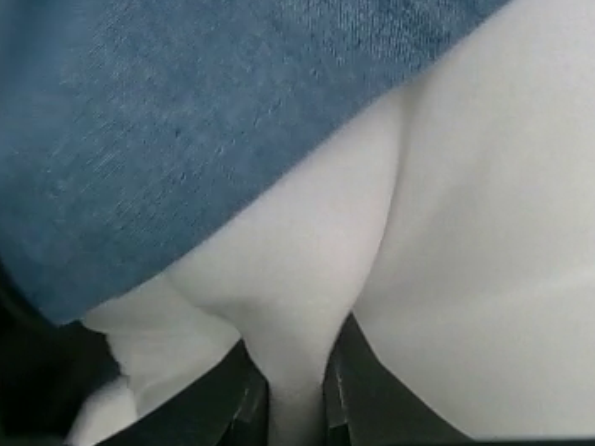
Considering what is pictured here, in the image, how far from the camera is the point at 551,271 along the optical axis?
13.1 centimetres

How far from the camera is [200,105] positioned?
129mm

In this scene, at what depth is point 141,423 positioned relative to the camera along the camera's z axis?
3.33 inches

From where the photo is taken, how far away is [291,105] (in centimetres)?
12.6

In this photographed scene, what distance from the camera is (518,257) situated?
0.435 ft

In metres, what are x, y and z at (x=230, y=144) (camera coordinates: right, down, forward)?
(-0.012, -0.015, 0.127)

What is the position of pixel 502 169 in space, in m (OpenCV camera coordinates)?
(0.041, -0.011, 0.132)

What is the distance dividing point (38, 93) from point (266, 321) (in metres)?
0.064

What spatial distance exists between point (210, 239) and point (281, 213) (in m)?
0.014

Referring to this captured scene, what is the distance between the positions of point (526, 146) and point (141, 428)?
9.0cm

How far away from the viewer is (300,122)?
0.127m

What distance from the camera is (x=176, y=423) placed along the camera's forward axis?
8.4 centimetres

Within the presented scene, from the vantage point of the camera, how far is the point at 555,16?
12.9 centimetres

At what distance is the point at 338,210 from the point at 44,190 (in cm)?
5.7

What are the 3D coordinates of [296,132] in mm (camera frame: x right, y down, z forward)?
(0, -17, 127)

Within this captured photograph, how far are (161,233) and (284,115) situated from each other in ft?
0.106

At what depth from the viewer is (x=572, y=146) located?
0.129 meters

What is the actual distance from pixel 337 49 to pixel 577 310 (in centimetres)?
6.9
